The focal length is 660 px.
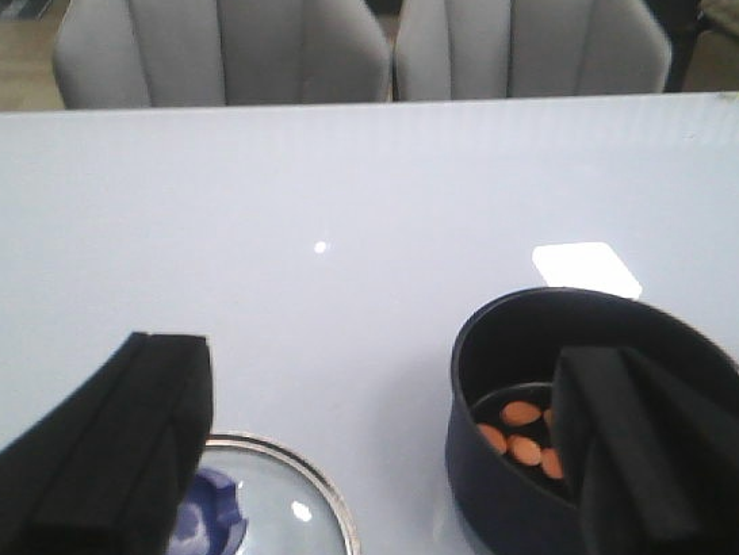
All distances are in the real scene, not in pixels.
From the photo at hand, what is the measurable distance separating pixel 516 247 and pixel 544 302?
7.68 inches

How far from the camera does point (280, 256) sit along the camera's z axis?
1.927 feet

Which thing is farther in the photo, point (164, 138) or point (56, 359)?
point (164, 138)

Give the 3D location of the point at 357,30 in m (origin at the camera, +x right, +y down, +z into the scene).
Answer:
(-0.018, -0.383, 1.008)

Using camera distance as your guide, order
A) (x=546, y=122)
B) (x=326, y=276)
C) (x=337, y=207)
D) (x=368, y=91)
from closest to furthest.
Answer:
(x=326, y=276), (x=337, y=207), (x=546, y=122), (x=368, y=91)

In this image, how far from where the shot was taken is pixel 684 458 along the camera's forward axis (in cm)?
8.2

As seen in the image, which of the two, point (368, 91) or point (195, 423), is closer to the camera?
point (195, 423)

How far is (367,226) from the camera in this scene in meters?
0.63

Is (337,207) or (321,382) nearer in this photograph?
(321,382)

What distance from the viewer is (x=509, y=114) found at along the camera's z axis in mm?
856

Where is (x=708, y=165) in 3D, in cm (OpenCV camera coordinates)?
(40.1, -13.2, 77.1)

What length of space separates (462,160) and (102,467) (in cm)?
70.0

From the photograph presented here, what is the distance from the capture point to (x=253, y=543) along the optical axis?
382 mm

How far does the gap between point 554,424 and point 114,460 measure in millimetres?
65

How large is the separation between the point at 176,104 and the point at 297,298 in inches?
25.15

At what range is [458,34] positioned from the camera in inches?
43.61

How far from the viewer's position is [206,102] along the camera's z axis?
1.08 meters

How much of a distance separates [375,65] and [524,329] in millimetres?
687

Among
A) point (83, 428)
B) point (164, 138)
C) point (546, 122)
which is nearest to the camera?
point (83, 428)

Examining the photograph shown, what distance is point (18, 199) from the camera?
63.3cm

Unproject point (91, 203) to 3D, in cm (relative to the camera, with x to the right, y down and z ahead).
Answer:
(-26.1, -7.0, 63.4)

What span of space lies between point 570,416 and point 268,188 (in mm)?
600

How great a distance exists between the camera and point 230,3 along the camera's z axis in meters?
1.03
